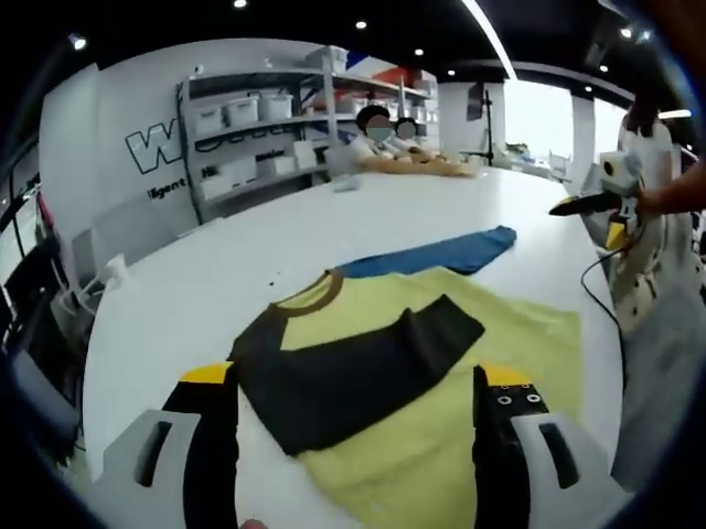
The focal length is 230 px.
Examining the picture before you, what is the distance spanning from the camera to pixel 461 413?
0.581 ft

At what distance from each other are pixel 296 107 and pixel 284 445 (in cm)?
320.3

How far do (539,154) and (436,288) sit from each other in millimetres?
5752

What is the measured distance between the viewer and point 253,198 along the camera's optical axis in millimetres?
2378

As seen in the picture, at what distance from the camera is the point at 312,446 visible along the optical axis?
0.509 feet

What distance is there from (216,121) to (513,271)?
85.27 inches

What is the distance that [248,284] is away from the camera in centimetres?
40.7

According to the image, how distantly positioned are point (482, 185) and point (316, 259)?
931 mm

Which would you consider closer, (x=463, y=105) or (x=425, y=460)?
(x=425, y=460)

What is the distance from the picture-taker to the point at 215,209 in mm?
2074

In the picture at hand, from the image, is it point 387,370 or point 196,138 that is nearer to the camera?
point 387,370

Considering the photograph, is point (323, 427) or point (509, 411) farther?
point (323, 427)

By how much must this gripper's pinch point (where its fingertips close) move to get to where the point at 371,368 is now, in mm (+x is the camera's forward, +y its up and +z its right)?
(114, -64, 18)

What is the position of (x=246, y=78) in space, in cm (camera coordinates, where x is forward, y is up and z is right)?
(152.8, 178.2, -106.4)

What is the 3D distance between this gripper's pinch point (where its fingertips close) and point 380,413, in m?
0.12

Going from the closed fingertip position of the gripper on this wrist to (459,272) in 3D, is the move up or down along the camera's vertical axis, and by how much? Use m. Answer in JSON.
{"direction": "up", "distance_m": 0.035}

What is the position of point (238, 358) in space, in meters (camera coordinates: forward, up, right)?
(0.250, -0.119, -0.148)

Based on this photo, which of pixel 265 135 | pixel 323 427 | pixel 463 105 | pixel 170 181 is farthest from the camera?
pixel 463 105

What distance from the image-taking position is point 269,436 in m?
0.17

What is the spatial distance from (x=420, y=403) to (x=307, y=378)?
122 mm

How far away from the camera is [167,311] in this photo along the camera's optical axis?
342mm

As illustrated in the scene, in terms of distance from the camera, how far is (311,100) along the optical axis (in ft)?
8.35

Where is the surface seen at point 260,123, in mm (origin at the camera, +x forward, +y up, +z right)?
(1650, 1220, -839)

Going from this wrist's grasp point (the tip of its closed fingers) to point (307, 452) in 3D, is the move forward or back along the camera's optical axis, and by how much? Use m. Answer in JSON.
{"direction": "forward", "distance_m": 0.027}

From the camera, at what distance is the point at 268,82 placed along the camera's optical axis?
6.046 ft

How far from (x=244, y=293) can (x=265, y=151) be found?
258.6 centimetres

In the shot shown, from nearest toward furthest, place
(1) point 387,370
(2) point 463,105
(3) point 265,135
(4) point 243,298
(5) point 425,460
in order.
(5) point 425,460 → (1) point 387,370 → (4) point 243,298 → (3) point 265,135 → (2) point 463,105
